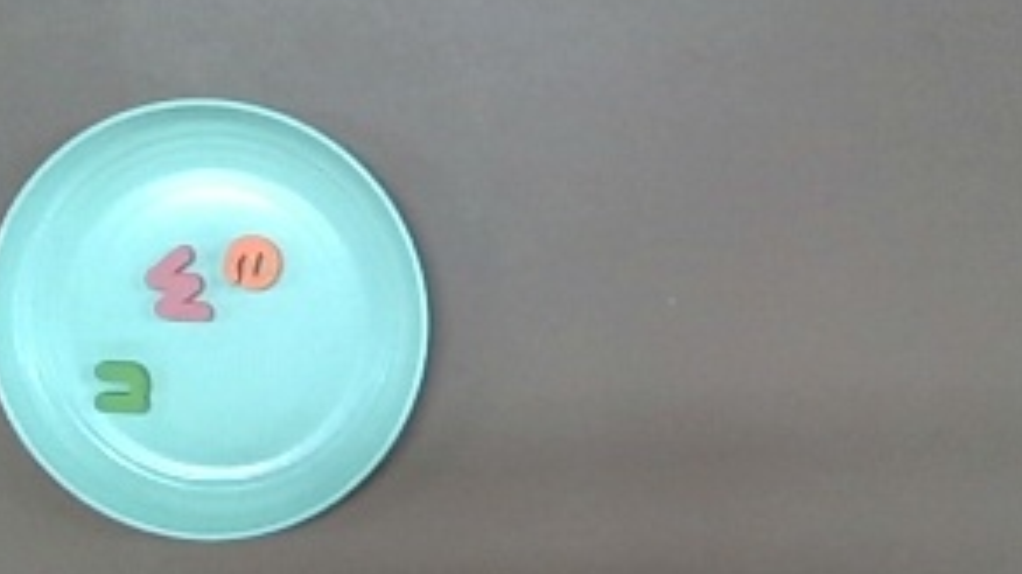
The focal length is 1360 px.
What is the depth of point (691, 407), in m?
0.633
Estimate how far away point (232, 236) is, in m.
0.619
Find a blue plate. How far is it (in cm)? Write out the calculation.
Position in the image: (208, 302)
Edge pixels: (204, 103), (204, 537)
Apparent size = 537 − 103 = 434 px
Real size ≈ 19.6 cm
Depth = focal length × real size ÷ apparent size = 1360 × 19.6 ÷ 434 = 61.4 cm
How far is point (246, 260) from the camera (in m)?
0.621
